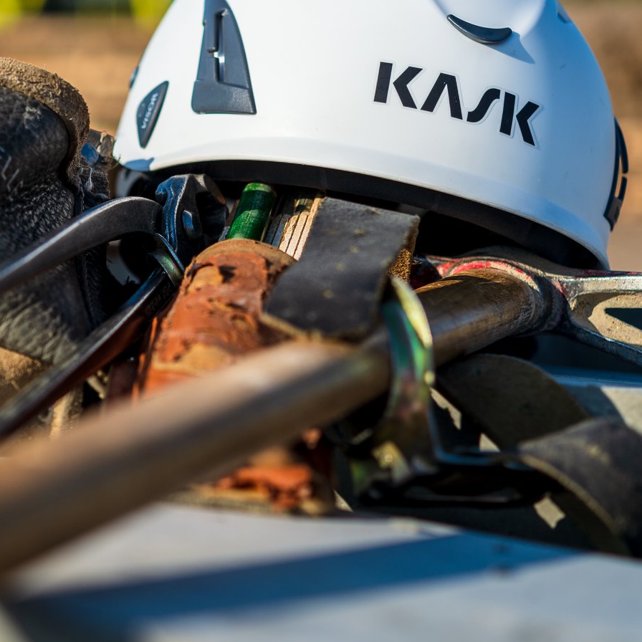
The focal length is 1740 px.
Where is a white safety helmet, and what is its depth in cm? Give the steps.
Location: (385, 82)
Endpoints: (160, 30), (620, 139)
Apparent span = sqrt((620 - 160)**2 + (139 - 30)**2) = 473 px
Actual span ~ 26.0 cm
Depth = focal length * actual span / apparent span = 1740 * 26.0 / 473 = 95.6 cm
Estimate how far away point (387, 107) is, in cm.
93.4
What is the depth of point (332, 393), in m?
0.658
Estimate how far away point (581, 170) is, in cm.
97.1
